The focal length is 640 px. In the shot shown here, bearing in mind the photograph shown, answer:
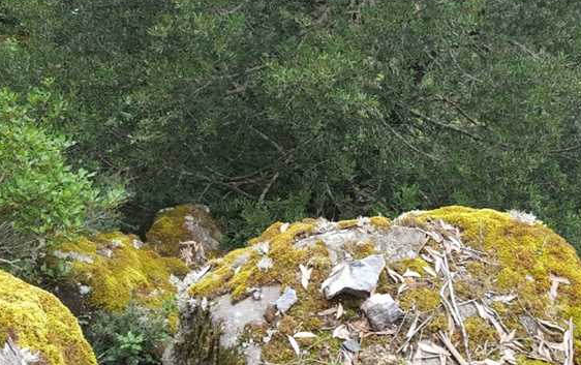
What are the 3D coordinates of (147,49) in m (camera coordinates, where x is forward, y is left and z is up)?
(6.47, 1.43, 1.34)

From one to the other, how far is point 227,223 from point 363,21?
99.4 inches

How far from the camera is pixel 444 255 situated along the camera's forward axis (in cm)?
294

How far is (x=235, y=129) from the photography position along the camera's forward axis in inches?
263

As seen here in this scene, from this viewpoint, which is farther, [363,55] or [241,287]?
[363,55]

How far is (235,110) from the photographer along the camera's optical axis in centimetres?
618

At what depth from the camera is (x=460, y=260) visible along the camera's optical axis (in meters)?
2.94

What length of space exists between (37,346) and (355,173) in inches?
172

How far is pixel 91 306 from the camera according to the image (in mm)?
4097

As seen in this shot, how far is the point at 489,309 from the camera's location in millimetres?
2697

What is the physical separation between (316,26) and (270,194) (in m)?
2.01

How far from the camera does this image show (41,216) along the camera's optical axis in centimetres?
370

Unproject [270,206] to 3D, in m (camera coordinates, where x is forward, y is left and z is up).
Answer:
(6.21, 0.19, -0.23)

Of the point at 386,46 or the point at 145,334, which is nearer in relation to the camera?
the point at 145,334

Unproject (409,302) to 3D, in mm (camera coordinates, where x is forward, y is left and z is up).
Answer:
(2680, -498, -499)

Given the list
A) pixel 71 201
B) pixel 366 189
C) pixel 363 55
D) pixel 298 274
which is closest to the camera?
pixel 298 274

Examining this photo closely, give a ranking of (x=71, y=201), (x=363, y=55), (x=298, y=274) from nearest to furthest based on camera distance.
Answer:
(x=298, y=274) → (x=71, y=201) → (x=363, y=55)

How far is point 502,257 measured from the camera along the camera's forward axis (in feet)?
9.65

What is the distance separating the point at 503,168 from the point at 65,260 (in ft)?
11.2

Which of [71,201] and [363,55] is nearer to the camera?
[71,201]

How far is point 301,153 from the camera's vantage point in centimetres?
617

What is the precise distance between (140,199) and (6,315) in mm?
5080

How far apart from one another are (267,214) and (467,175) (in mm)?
1846
